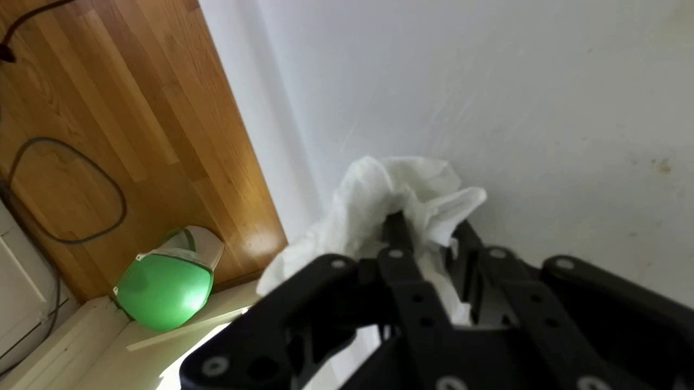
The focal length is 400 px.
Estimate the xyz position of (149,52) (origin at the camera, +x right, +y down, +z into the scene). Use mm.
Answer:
(-567, -408, 1125)

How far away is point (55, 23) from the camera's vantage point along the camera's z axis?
110.4 centimetres

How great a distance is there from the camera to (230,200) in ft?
4.242

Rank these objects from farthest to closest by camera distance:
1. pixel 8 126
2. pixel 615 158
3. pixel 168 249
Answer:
pixel 8 126 → pixel 168 249 → pixel 615 158

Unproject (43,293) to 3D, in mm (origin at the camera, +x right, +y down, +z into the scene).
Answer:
(-1062, 336, 1380)

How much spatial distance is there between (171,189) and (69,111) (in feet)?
1.202

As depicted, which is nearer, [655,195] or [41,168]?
[655,195]

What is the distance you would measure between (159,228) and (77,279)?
40.8cm

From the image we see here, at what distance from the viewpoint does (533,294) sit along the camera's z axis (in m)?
0.099

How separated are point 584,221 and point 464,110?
0.241 ft

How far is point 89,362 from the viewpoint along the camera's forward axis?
1279 millimetres

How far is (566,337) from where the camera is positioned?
83 millimetres

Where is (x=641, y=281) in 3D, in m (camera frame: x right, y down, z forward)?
(0.134, 0.039, 0.183)

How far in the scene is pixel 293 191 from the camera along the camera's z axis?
0.171 metres

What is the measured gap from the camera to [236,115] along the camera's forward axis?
1.186m

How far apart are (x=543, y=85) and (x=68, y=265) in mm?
1691

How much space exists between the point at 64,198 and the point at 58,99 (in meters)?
0.333

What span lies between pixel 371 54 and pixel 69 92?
1.355m

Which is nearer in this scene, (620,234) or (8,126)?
(620,234)

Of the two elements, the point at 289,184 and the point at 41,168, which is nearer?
the point at 289,184

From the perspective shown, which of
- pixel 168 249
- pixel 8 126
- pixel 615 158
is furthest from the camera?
pixel 8 126

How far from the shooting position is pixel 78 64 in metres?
1.147

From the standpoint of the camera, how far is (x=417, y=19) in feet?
0.472
